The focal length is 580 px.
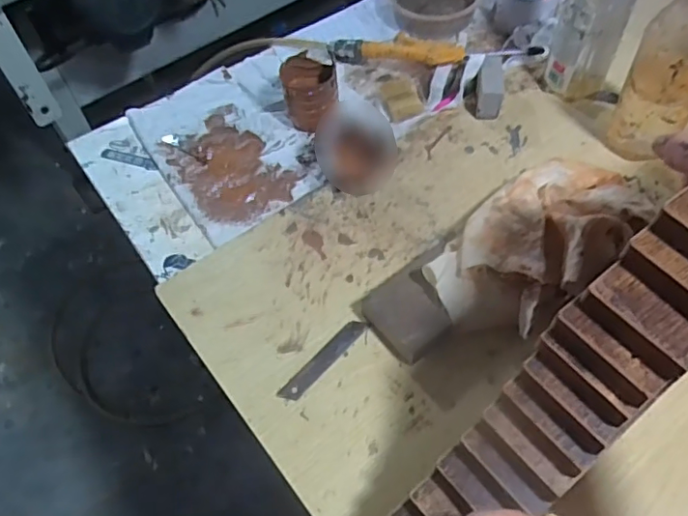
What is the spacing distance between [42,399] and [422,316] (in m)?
1.267

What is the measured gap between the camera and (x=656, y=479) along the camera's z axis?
0.443 meters

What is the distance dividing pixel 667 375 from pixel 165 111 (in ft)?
2.029

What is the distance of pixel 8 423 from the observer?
1.382 meters

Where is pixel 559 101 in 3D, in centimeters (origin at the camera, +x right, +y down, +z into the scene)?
(25.7, -18.6, 68.5)

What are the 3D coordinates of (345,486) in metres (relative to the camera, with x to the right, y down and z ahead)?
(0.001, 0.176, 0.444)

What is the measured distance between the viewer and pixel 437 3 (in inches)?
32.31

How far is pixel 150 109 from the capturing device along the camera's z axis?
2.340 ft

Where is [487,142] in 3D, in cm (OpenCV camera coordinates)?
(16.2, -13.0, 65.1)

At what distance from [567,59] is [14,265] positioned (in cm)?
158.0

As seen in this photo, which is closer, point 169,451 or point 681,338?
point 681,338

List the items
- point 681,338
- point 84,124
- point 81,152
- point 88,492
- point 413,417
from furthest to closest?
point 84,124, point 88,492, point 81,152, point 413,417, point 681,338

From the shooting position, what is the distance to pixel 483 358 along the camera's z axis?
49.8cm

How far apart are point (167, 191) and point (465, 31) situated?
465 mm

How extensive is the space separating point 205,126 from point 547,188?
1.320 ft

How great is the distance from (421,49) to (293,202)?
26.2 cm

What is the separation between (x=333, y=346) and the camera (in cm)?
51.3

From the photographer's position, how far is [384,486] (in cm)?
44.4

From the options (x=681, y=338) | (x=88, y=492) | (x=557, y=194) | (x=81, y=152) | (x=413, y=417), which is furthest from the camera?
(x=88, y=492)

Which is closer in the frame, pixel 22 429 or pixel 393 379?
pixel 393 379

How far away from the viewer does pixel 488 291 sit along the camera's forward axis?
49.7cm

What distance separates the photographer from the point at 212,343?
51.8 centimetres

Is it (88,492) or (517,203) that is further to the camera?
(88,492)
